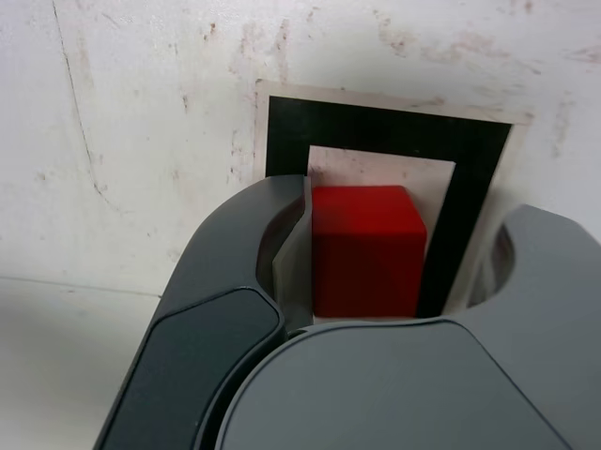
Question: What depth would a depth sensor at the camera report for the smooth red cube @ (367, 248)?
A) 7.6cm
B) 4.9cm
C) 12.0cm
D) 3.1cm
Answer: C

Question: Find the distance between the black tape square @ (391, 127) and the camera.
A) 14.3cm
B) 23.2cm
Answer: A

Question: Is the distance from the camera to point (363, 70) smaller than the distance from the camera to point (17, 292)?
A) No
B) Yes
Answer: B

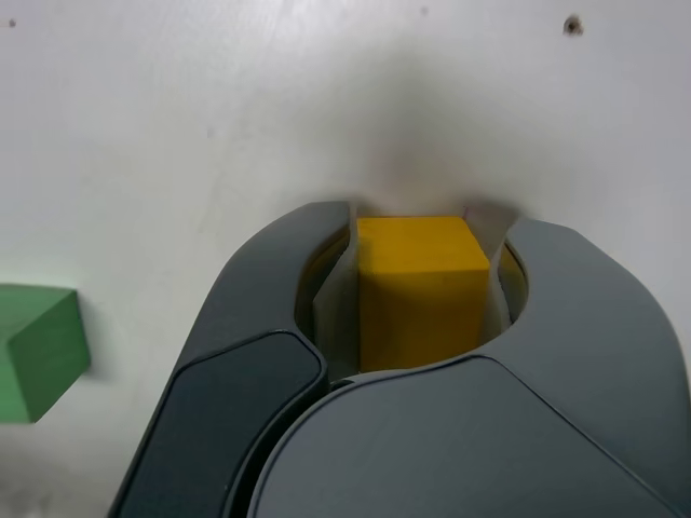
Question: What depth would a depth sensor at the camera report for point (369, 398)?
A) 8.6cm
B) 6.1cm
Answer: B

Question: Find the distance between the yellow cube @ (418, 284) and the camera.
A) 23.3cm
B) 11.3cm
Answer: B

Question: Is the distance from the camera to point (147, 164) smaller than the distance from the camera to point (561, 346)?
A) No
B) Yes
Answer: A

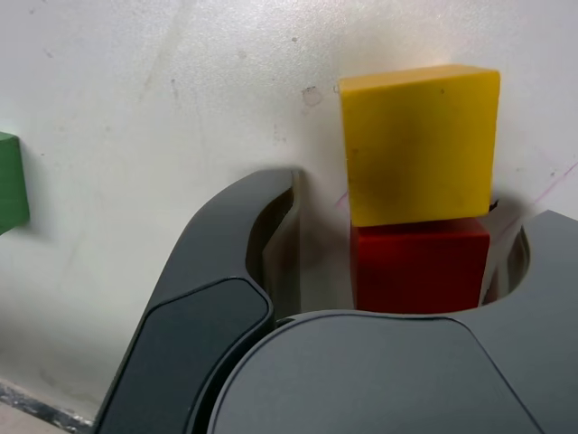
Question: What depth would a depth sensor at the camera report for the yellow cube @ (420, 145)?
A) 16.2cm
B) 9.3cm
Answer: B

Question: Find the distance between point (320, 93) and the camera.
A) 20.8cm
B) 7.1cm
C) 12.1cm
Answer: C

Question: Is the distance from the camera to point (399, 102) smaller than the distance from the camera to point (123, 291)?
A) Yes
B) No
Answer: A

